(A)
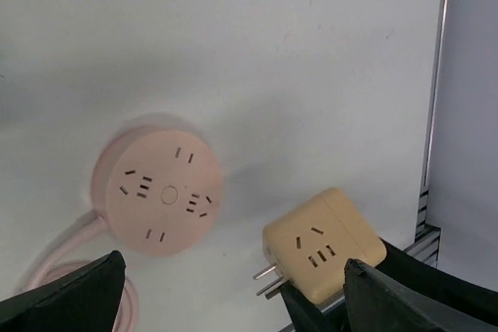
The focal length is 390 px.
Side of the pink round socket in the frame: left.
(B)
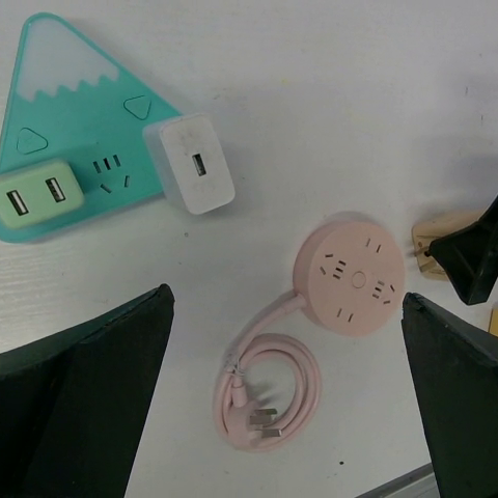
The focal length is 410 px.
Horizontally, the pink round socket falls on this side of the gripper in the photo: right
